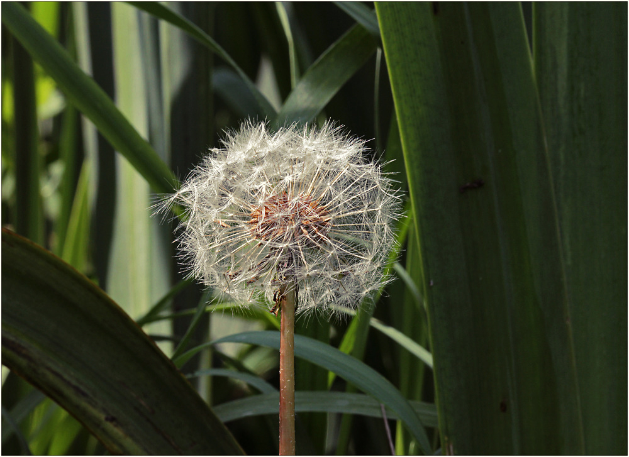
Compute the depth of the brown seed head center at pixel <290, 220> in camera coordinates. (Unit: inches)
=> 4.8 in
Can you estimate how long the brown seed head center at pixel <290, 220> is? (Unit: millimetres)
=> 15 mm
